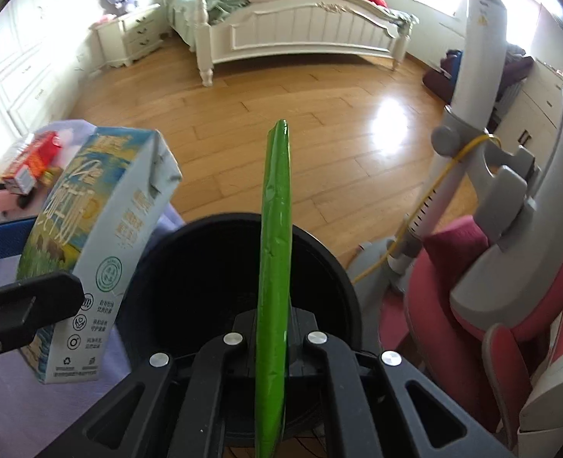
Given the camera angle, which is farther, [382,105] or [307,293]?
[382,105]

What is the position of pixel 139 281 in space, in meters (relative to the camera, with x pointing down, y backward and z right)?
(0.060, -0.230, -0.162)

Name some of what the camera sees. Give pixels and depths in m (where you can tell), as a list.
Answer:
- flat green wrapper (276, 248): 0.078 m
- white pole (468, 106)
- bin (211, 271): 0.322 m

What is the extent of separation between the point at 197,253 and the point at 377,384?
0.897ft

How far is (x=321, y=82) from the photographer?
4.479 ft

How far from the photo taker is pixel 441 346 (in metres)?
0.262

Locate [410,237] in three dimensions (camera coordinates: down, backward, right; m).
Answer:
(0.017, -0.471, 0.289)

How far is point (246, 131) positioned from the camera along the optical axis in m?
1.023

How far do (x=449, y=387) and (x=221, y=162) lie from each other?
991 mm

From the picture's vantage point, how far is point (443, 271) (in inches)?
12.05

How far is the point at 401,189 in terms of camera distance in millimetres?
934

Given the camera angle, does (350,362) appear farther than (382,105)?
No

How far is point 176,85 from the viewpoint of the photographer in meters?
1.266

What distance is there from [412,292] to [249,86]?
1.402 m

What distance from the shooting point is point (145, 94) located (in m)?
1.219

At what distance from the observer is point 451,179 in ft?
1.077

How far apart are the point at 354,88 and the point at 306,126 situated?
690 mm

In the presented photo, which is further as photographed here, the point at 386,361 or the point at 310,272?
the point at 310,272
